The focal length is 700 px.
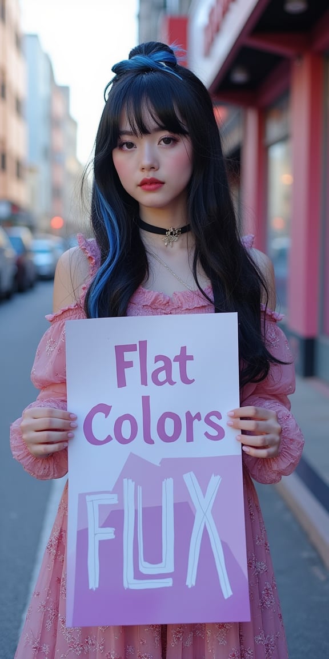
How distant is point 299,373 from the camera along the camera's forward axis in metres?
7.43

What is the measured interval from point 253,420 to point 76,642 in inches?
26.7

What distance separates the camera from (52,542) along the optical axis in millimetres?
1765

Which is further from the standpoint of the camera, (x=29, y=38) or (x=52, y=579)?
(x=29, y=38)

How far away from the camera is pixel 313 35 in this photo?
704 centimetres

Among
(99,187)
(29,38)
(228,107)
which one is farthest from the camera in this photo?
(29,38)

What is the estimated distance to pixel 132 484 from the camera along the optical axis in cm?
156

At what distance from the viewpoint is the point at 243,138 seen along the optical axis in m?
11.6

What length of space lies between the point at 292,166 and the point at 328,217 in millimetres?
1081

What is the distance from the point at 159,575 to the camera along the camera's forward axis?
1.52 metres

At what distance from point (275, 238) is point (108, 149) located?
849 centimetres

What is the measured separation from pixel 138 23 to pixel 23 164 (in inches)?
541

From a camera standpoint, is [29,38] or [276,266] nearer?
[276,266]

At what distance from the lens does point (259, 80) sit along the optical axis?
9.89 meters

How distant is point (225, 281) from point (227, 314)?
0.20 m

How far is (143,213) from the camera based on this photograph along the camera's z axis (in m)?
1.86

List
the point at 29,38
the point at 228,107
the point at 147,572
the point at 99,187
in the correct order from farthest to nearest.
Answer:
the point at 29,38 → the point at 228,107 → the point at 99,187 → the point at 147,572

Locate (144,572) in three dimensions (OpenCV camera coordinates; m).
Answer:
(-0.04, 0.53, 1.52)

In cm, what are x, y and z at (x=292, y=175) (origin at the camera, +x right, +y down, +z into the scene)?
(143, -172, 788)

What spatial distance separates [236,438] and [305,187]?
6022mm

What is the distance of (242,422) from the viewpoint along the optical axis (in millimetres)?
1562

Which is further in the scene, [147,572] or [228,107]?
[228,107]

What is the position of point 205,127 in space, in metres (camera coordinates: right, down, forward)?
(0.10, -0.50, 1.75)
